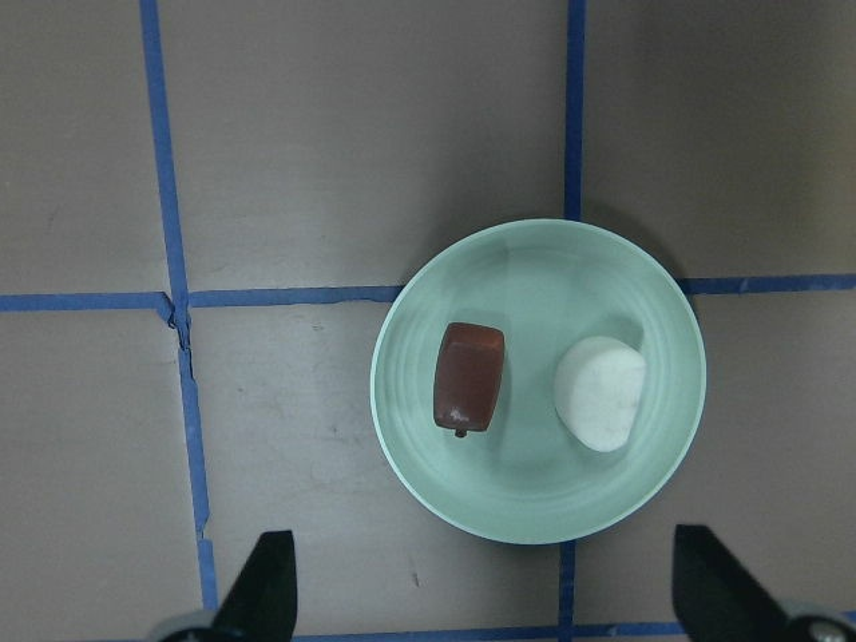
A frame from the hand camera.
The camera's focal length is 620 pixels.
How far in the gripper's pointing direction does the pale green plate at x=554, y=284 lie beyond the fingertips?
22.2 centimetres.
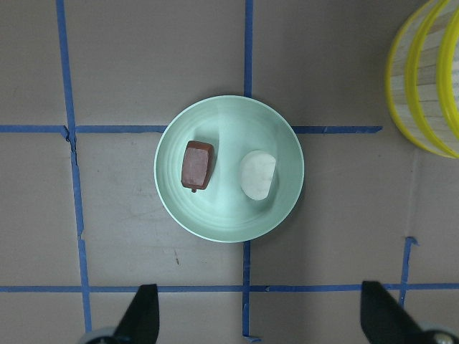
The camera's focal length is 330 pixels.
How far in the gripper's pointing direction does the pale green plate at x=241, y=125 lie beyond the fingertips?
30.0 centimetres.
